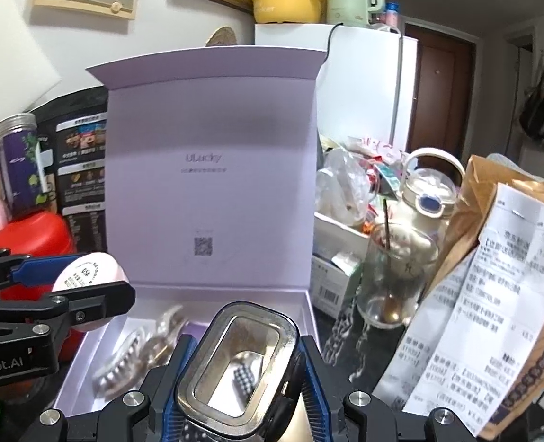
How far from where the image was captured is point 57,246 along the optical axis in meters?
0.219

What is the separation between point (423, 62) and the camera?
282.3cm

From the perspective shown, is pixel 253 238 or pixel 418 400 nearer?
pixel 418 400

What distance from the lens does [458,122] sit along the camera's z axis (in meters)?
2.959

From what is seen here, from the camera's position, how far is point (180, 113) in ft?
0.901

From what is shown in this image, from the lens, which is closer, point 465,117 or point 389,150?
point 389,150

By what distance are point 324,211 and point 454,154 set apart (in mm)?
3677

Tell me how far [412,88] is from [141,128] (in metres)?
0.799

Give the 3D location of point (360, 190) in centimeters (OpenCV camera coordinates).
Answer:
(12.3, -4.5, 39.3)

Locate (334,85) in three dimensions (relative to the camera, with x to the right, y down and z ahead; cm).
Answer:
(19.5, -41.8, 81.4)

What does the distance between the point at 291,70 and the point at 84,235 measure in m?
0.293

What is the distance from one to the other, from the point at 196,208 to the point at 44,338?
0.219m

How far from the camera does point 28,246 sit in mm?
193

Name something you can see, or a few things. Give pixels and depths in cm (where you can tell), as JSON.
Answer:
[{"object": "open lilac box", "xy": [206, 160], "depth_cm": 28.1}, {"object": "white fridge", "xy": [366, 83], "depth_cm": 78.5}, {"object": "dark counter", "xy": [347, 349], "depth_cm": 29.9}, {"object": "dark door", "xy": [441, 80], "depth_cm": 283.1}, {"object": "clear rectangular case", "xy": [238, 371]}]

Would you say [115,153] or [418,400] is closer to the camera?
[418,400]

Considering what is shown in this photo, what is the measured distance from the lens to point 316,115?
283mm

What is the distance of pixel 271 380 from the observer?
74 millimetres

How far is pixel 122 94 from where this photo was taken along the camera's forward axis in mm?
268
